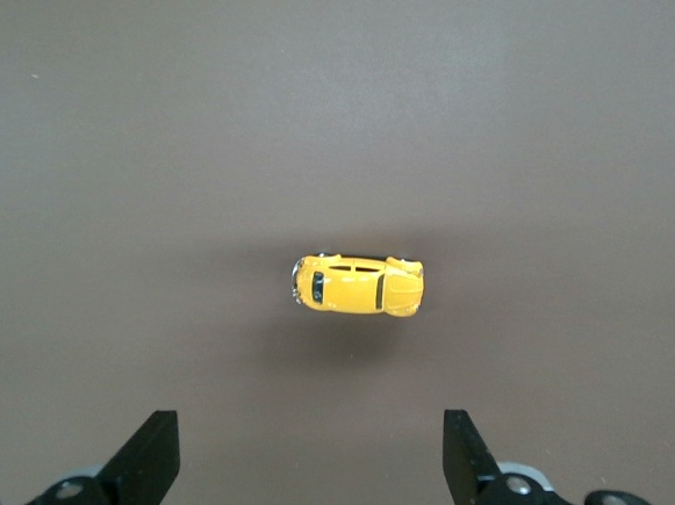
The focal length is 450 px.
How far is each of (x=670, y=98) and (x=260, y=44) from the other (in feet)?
1.061

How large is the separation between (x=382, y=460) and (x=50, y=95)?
0.430 meters

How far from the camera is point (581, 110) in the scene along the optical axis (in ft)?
1.148

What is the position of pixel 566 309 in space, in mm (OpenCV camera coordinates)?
(196, 49, 384)

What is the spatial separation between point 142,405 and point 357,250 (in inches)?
9.81

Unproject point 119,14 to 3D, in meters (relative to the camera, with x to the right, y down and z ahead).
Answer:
(-0.172, -0.188, 0.351)

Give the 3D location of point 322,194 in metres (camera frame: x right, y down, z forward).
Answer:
(-0.013, -0.048, 0.373)

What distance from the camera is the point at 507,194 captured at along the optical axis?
0.366m

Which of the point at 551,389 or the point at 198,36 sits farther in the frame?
the point at 551,389

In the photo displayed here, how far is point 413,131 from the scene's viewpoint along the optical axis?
14.16 inches

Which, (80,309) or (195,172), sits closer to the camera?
(195,172)

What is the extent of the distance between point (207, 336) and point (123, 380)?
93mm

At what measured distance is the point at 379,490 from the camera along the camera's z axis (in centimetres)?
42.8

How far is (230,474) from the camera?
16.99 inches

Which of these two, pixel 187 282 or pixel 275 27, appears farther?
pixel 187 282

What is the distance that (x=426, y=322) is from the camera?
1.288 ft

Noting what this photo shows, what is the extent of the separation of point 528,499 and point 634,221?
0.345 m

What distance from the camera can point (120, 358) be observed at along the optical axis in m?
0.412

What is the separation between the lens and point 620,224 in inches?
14.45

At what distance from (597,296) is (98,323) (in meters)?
0.439

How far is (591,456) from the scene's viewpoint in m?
0.411
